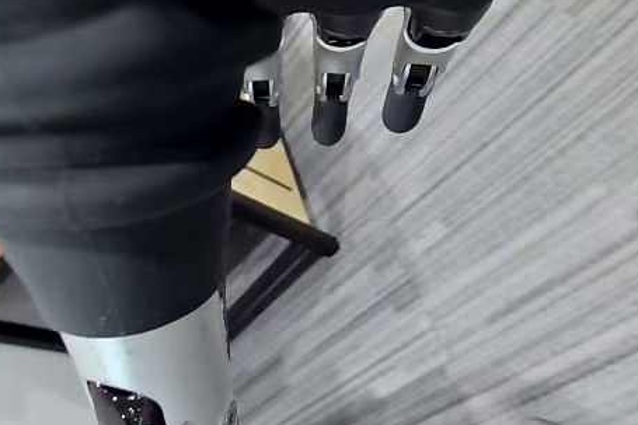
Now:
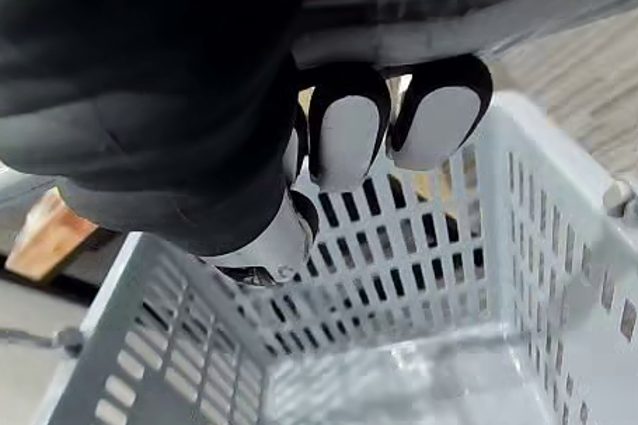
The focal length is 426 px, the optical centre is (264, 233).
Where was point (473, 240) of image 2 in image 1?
hidden
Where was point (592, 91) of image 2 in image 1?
hidden
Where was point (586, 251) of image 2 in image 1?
hidden
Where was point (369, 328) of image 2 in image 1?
hidden
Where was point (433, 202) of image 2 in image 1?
hidden
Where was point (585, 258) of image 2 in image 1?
hidden
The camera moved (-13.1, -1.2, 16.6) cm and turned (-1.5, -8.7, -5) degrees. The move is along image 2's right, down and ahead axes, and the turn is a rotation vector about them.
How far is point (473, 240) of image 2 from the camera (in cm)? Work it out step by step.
Match in image 1: hidden, so can't triangulate
Depth by eye ≈ 29.9 cm
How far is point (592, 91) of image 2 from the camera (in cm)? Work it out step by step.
Match in image 1: hidden, so can't triangulate
Depth by eye ≈ 78.3 cm
